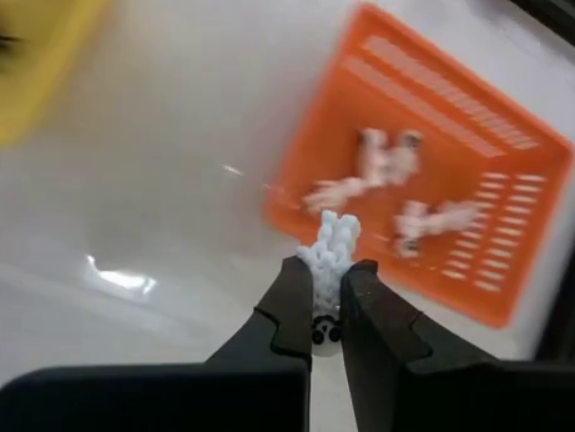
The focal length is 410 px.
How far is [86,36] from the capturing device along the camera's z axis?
0.669ft

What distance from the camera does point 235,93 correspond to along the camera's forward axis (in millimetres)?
231

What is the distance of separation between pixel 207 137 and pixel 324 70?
3.19 inches

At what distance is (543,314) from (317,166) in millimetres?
209

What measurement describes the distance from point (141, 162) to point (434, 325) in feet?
0.616

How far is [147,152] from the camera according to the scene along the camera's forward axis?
0.220m

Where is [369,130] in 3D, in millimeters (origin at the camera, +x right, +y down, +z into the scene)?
(49, -51, 244)

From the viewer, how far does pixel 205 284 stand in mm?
232

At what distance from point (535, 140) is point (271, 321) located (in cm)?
22.3

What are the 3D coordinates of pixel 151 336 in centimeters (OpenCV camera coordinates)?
(-7.5, 6.6, 22.6)

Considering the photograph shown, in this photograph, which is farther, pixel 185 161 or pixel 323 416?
pixel 323 416

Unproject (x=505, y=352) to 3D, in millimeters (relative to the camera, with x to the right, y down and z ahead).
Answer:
(159, 99, 292)

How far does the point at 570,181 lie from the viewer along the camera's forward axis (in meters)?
0.299

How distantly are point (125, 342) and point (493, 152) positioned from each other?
249 millimetres

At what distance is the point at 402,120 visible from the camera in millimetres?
253

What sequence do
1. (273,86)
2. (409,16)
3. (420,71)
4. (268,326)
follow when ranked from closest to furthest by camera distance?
(268,326)
(420,71)
(273,86)
(409,16)

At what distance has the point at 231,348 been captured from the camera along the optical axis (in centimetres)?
6.4

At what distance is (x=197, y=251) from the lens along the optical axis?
230 millimetres

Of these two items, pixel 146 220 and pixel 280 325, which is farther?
pixel 146 220

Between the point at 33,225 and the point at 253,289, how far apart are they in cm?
11.9

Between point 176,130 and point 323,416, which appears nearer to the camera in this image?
point 176,130

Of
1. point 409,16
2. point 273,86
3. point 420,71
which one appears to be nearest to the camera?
point 420,71

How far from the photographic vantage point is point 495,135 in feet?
0.794
